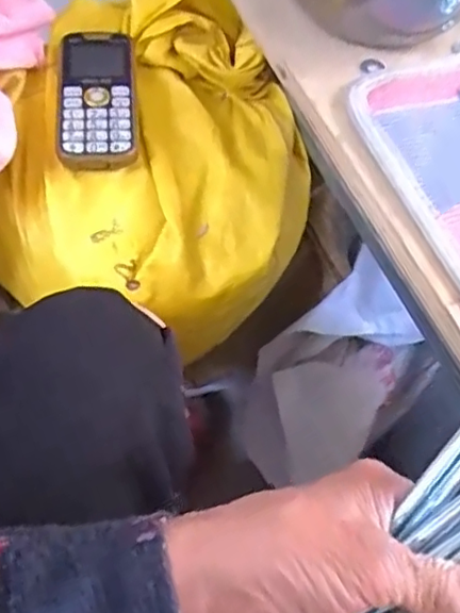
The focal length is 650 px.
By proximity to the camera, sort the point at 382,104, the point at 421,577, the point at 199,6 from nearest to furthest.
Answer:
the point at 421,577, the point at 382,104, the point at 199,6

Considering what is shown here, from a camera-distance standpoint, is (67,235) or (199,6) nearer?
(67,235)

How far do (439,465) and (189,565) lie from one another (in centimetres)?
10.9

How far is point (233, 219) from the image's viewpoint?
0.490 metres

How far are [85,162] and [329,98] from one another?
0.593 ft

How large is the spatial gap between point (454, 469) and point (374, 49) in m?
0.334

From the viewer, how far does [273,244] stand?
489 mm

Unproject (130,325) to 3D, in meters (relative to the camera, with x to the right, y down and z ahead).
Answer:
(-0.057, 0.010, 0.372)

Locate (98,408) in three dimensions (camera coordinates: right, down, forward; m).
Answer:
(-0.074, 0.056, 0.370)

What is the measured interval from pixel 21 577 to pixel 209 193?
305 mm

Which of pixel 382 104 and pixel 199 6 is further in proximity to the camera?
pixel 199 6

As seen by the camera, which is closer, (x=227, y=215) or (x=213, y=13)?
(x=227, y=215)

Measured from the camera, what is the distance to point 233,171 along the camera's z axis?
1.666ft

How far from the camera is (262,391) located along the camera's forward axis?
25.08 inches

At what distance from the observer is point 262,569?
25.4cm

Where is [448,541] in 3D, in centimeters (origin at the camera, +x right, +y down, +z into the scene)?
(8.9, 9.5, 27.4)

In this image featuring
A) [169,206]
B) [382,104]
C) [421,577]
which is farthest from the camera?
[169,206]

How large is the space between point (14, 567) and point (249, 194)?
0.317 metres

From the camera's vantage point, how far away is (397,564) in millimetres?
252

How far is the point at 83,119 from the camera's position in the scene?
18.61 inches

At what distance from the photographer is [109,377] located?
37.2 centimetres

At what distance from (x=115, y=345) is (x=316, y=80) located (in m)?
0.239

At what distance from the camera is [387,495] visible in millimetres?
279
